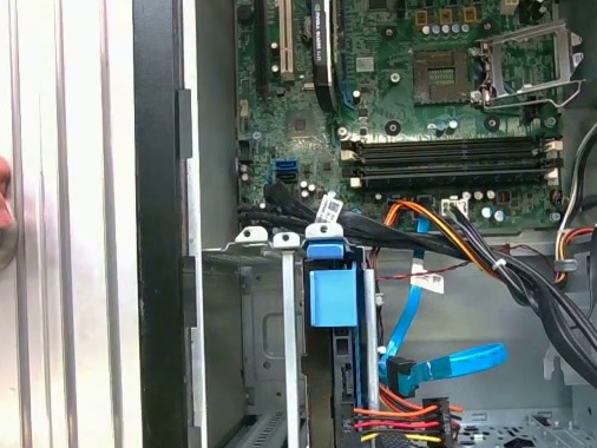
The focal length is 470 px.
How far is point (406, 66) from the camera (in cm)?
35.7
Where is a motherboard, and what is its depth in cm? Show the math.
Position in the image: (361, 80)
Edge pixels: (238, 110), (557, 110)
Apparent size = 557 - 238 = 319 px
Physical size ≈ 24.1 cm
Depth = focal length × physical size / apparent size = 470 × 24.1 / 319 = 35.5 cm
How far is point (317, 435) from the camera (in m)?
0.22
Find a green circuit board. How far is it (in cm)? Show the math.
Position in the image: (393, 28)
Edge pixels: (238, 110), (556, 110)
Apparent size = 556 - 238 = 318 px
Physical size ≈ 24.0 cm
Depth = focal length × physical size / apparent size = 470 × 24.0 / 318 = 35.5 cm
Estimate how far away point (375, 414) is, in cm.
21.5
